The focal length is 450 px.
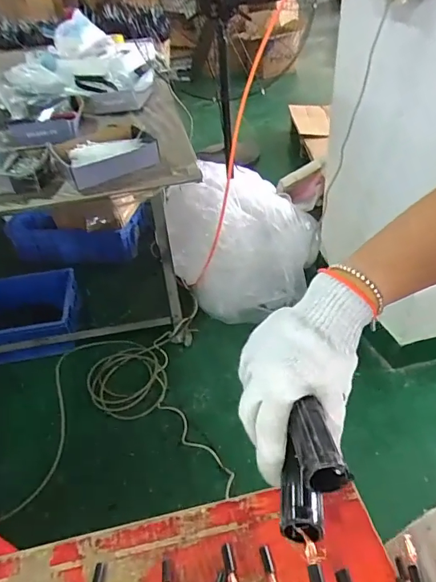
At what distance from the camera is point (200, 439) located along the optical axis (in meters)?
1.384

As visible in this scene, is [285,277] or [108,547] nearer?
[108,547]

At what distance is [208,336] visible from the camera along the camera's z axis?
1.706 meters

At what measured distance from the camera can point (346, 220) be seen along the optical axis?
64.69 inches

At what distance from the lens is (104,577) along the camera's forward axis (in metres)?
0.458

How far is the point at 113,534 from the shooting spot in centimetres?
49.1

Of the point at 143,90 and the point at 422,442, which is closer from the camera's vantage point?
the point at 422,442

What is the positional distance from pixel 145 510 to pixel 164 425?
24.7cm

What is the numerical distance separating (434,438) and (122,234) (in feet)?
4.831

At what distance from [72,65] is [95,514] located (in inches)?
61.09

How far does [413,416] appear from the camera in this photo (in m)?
1.394

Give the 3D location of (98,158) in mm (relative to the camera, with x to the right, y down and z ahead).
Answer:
(-321, -356, 1197)

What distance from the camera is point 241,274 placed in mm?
1632

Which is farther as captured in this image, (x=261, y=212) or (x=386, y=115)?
(x=261, y=212)

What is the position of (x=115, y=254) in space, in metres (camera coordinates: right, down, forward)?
(-0.482, -0.170, 2.100)

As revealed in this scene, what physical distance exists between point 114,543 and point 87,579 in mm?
41

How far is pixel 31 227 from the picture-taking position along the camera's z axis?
6.660ft

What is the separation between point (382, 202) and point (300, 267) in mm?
394

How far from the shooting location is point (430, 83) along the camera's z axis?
4.043 feet

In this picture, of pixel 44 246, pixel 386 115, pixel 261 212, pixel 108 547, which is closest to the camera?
pixel 108 547

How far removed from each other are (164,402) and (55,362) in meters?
0.504

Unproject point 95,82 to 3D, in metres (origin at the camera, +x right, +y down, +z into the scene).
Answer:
(-0.442, -0.752, 1.611)

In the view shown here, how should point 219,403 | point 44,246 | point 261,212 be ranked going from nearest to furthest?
point 219,403, point 261,212, point 44,246
